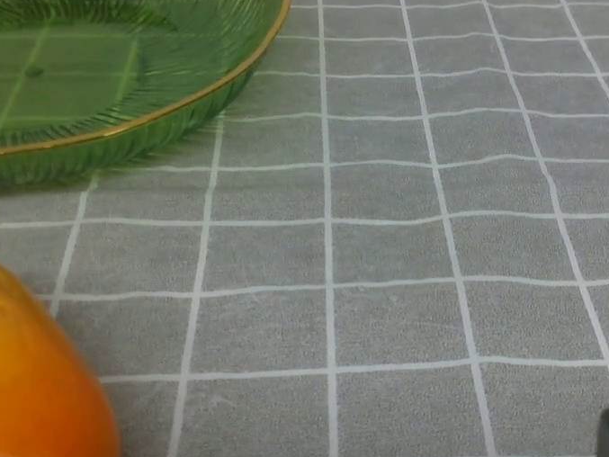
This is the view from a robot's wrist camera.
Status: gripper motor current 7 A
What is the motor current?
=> The gripper motor current is 7 A.
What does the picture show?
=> A green glass dish with a gold rim and part of a rounded orange object sit on a grey cloth with a white grid pattern.
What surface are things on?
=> They are on a grey surface with white grid lines.
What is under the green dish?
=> A grey checked cloth
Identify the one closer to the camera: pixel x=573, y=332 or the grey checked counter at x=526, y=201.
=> pixel x=573, y=332
